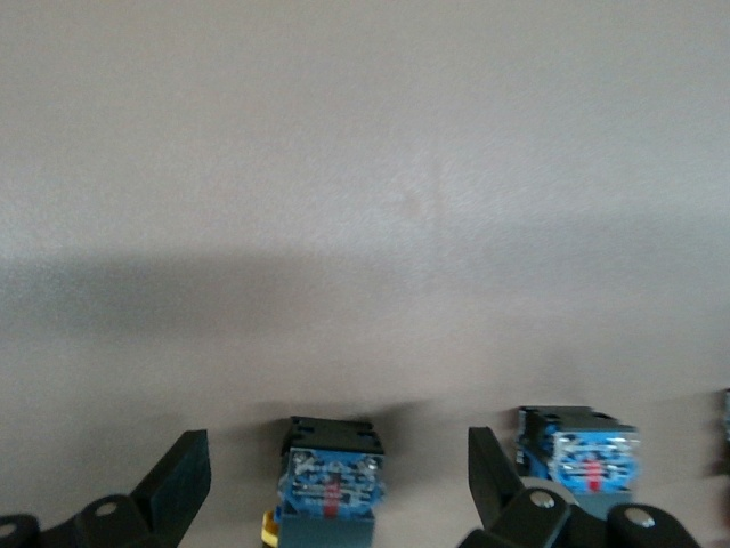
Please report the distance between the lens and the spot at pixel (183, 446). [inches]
5.3 inches
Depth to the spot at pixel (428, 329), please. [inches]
7.0 inches
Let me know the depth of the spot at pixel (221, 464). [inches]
6.7 inches
